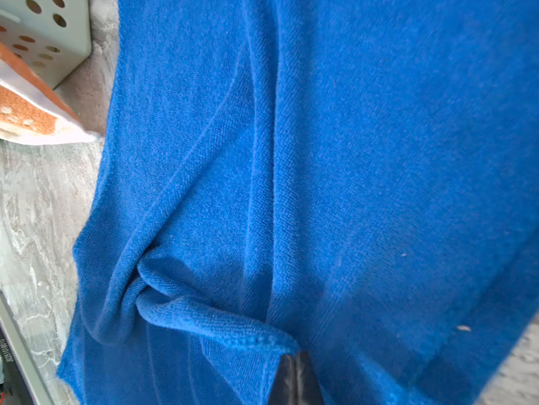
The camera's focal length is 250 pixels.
Would the NumPy slice img[:, :img.shape[1] // 2] include the part of the blue towel at (367, 165)? -> No
Suppose the photo fades out column by column, beginning on the left. Is the mint-green basket at (41, 26) gone before the middle of the picture? -> Yes
If I flick the blue towel at (367, 165) sideways toward whichever left-or-right border of the image is farthest, does it go left or right? -> Left
